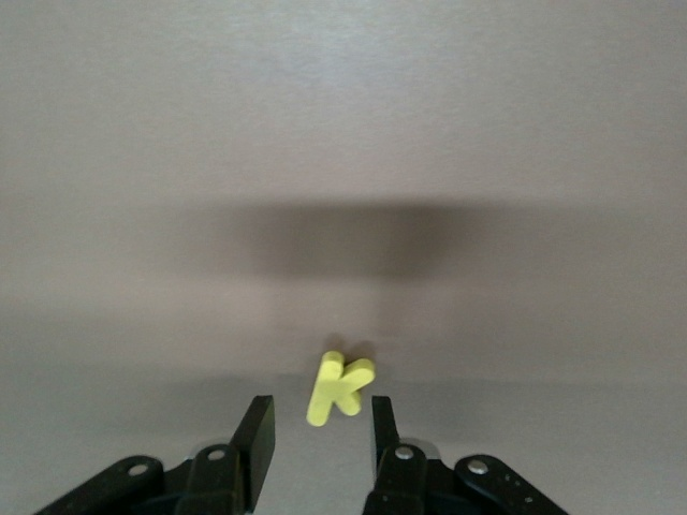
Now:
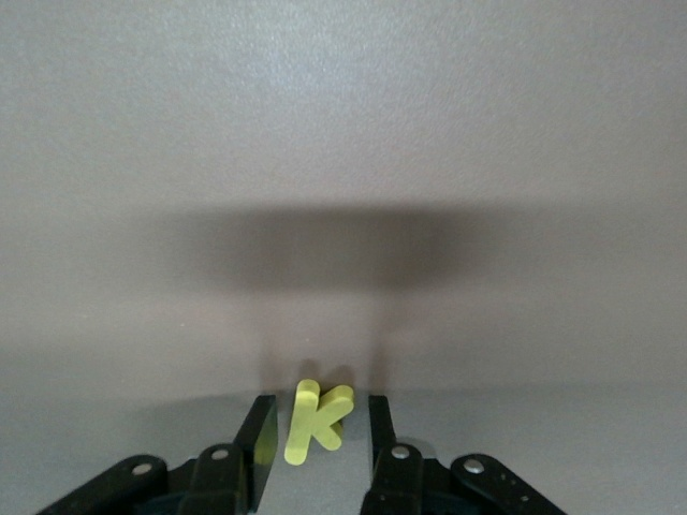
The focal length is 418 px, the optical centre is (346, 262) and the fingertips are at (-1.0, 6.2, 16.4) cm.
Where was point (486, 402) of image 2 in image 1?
[491, 390]
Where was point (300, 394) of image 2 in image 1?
[324, 363]
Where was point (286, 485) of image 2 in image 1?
[304, 445]
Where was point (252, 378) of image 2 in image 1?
[272, 356]
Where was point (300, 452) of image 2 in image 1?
[321, 415]
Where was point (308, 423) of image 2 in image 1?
[330, 390]
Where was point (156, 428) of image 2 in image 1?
[181, 399]
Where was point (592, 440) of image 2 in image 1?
[589, 430]
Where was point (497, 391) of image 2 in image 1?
[503, 380]
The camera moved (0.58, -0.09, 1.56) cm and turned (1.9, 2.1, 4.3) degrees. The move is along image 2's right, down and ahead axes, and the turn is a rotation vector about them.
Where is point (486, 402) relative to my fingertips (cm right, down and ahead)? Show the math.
Same point in image 1: (491, 390)
Lens distortion: small
With the camera's turn undone = (491, 390) rotated by (-1.9, -2.1, -4.3) degrees = (485, 393)
Disparity in y = 393 - 402 = -9 px, too small to triangulate
Depth: about 16.1 cm
Right of the camera = (x - centre x) * depth / focal length = (486 - 346) * 16.1 / 418 = 5.4 cm
Down from the camera = (y - centre y) * depth / focal length = (402 - 262) * 16.1 / 418 = 5.4 cm
From the fingertips = (right, down, depth) - fingertips = (5.4, 5.4, 16.1) - (-1.0, 6.2, 16.4) = (6.4, -0.8, -0.3) cm
If I closed now, would that point be between the fingertips? no
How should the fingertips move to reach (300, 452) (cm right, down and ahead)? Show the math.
Same point in image 1: (321, 415)
Lens distortion: small
With the camera's turn undone = (321, 415) rotated by (-1.9, -2.1, -4.3) degrees = (317, 433)
Disparity in y = 433 - 452 = -19 px
Pixels from centre = 433 - 262 = 171 px
Depth = (focal length * move down - pixels from centre * move ahead) / disparity = (418 * (-0.09) - 171 * 1.56) / (-19) = (-37.62 - 266.76) / (-19) = -304.38 / (-19) = 16.0 cm
Right of the camera = (x - centre x) * depth / focal length = (300 - 346) * 16.0 / 418 = -1.8 cm
Down from the camera = (y - centre y) * depth / focal length = (452 - 262) * 16.0 / 418 = 7.3 cm
From the fingertips = (right, down, depth) - fingertips = (-1.8, 7.3, 16.0) - (-1.0, 6.2, 16.4) = (-0.8, 1.1, -0.4) cm
If I closed now, would that point be between the fingertips? maybe
